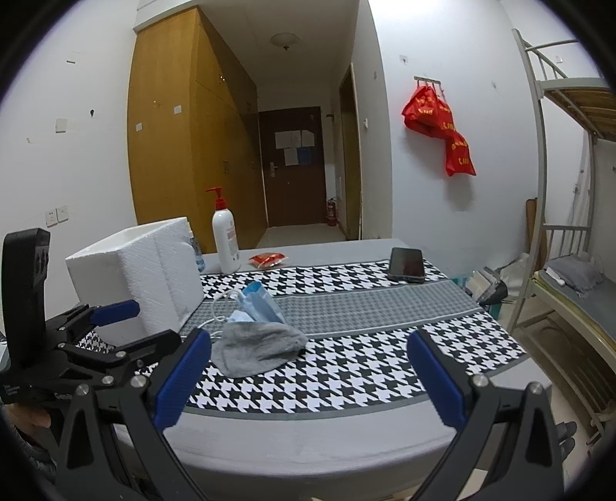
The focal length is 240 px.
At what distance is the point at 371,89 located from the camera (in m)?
1.340

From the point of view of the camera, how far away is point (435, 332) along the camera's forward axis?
28.7cm

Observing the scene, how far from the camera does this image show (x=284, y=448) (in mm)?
162

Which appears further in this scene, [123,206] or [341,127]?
[341,127]

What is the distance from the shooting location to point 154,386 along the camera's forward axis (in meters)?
0.062

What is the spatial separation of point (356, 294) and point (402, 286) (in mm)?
92

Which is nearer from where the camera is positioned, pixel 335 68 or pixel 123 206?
pixel 123 206

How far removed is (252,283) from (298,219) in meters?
3.868

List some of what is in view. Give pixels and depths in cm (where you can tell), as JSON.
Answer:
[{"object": "black phone", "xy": [407, 264], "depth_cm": 47.7}, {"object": "metal bunk bed", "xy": [569, 231]}, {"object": "red packet", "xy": [267, 259], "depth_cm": 53.3}]

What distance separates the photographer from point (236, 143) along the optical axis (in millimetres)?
2316

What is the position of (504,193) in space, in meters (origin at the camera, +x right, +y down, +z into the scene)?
(1.530, -0.539, 1.302)

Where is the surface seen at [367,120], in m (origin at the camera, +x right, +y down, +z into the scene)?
(0.468, -1.126, 1.588)

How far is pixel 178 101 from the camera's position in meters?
1.161

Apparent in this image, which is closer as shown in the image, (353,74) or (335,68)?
(353,74)

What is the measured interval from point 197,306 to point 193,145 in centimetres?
141.8

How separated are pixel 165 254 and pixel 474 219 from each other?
1.814m

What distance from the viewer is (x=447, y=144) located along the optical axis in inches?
46.26

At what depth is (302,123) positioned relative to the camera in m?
3.443
